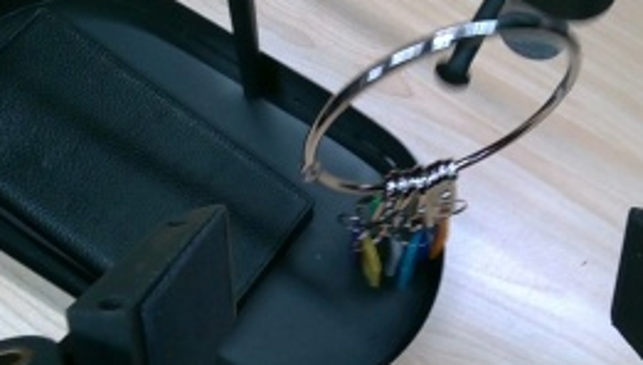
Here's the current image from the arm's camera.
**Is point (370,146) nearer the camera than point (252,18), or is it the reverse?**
Point (252,18).

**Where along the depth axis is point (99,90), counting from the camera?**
About 30.4 cm.

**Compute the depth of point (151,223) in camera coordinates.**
About 27.7 cm.

